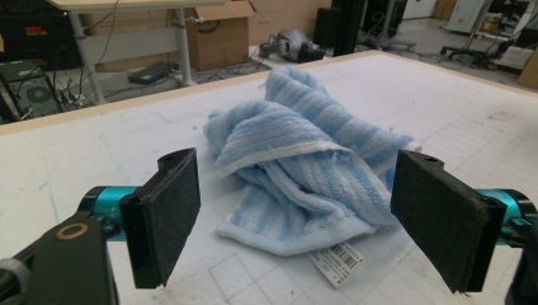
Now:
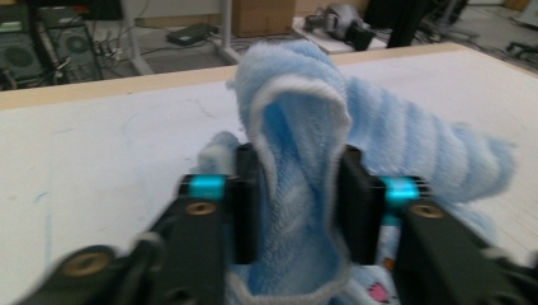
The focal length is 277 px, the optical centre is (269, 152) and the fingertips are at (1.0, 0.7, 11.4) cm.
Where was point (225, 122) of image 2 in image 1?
[181, 124]
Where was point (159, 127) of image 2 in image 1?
[129, 134]
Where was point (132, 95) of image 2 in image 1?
[104, 115]
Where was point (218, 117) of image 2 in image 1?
[176, 122]
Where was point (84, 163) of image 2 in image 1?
[72, 163]
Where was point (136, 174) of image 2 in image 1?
[114, 164]
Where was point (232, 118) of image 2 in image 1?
[187, 121]
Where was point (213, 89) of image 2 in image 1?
[172, 104]
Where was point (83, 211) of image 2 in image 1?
[77, 190]
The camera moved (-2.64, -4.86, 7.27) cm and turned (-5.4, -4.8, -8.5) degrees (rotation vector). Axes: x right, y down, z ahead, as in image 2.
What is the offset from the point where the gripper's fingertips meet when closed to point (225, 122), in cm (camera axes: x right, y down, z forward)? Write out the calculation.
Same point in image 1: (181, 124)
Lens distortion: small
Corrected for the turn = (181, 124) rotated by (5.4, 4.8, 8.5) degrees = (212, 87)
Disparity in y = 87 − 122 = -35 px
Pixels from centre = 87 − 152 = -65 px
Depth = (focal length × move down − pixels from centre × move ahead) ÷ disparity = (277 × (-4.86) − (-65) × 7.27) ÷ (-35) = (-1346.22 − (-472.55)) ÷ (-35) = -873.67 ÷ (-35) = 25.0 cm
Right of the camera = (x − centre x) × depth ÷ focal length = (225 − 269) × 25.0 ÷ 277 = -4.0 cm
Down from the camera = (y − centre y) × depth ÷ focal length = (122 − 152) × 25.0 ÷ 277 = -2.7 cm
From the fingertips = (right, down, depth) − fingertips = (-4.0, -2.7, 25.0) − (1.0, 0.7, 11.4) = (-5.0, -3.4, 13.6) cm
Would the fingertips close on that exact spot? no
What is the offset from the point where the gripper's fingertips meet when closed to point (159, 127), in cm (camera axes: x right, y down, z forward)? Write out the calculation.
Same point in image 1: (129, 134)
Lens distortion: small
Corrected for the turn = (129, 134) rotated by (5.4, 4.8, 8.5) degrees = (161, 90)
Disparity in y = 90 − 127 = -37 px
Pixels from centre = 90 − 152 = -62 px
Depth = (focal length × move down − pixels from centre × move ahead) ÷ disparity = (277 × (-4.86) − (-62) × 7.27) ÷ (-37) = (-1346.22 − (-450.74)) ÷ (-37) = -895.48 ÷ (-37) = 24.2 cm
Right of the camera = (x − centre x) × depth ÷ focal length = (159 − 269) × 24.2 ÷ 277 = -9.6 cm
Down from the camera = (y − centre y) × depth ÷ focal length = (127 − 152) × 24.2 ÷ 277 = -2.2 cm
From the fingertips = (right, down, depth) − fingertips = (-9.6, -2.2, 24.2) − (1.0, 0.7, 11.4) = (-10.6, -2.9, 12.8) cm
Would the fingertips close on that exact spot? no
